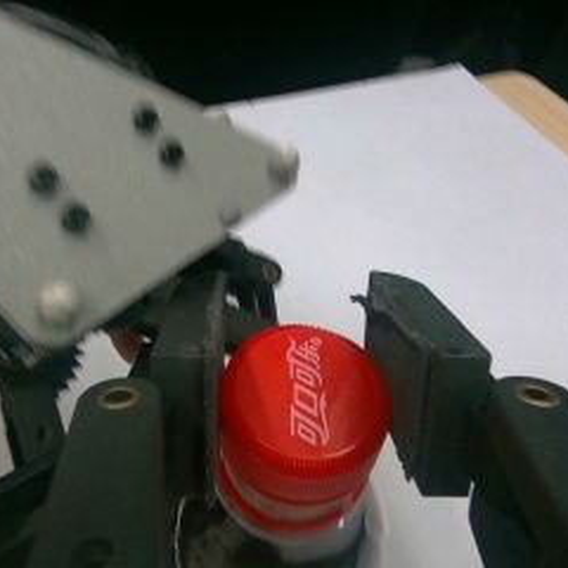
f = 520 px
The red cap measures 0.032 meters across.
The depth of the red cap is 0.097 meters.
